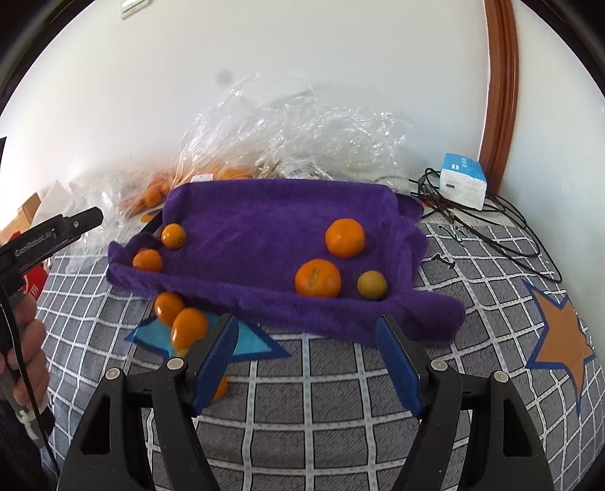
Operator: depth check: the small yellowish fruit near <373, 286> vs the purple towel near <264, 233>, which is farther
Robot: the purple towel
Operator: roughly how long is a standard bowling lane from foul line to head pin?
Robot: About 18 meters (60 feet)
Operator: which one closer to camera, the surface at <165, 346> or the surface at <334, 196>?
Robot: the surface at <165, 346>
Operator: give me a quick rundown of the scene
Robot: A table with a gray and white grid cloth holds a purple fabric-lined area with some orange fruits and a smaller yellowish one. More orange fruits sit around the left side, with clear plastic bags behind and black cables plus a blue and white packet at the right. Two star shapes, one blue and one orange, are on the cloth, and the black gripper jaws with blue pads reach in from the bottom.
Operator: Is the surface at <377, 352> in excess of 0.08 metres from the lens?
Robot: yes
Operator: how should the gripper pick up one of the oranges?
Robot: Close gently around its middle with light force so the skin doesn't get crushed or the fruit roll away.
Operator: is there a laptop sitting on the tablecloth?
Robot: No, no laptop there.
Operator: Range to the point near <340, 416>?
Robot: 0.137 metres
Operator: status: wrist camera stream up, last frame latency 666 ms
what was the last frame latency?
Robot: The last frame latency was 666 ms.
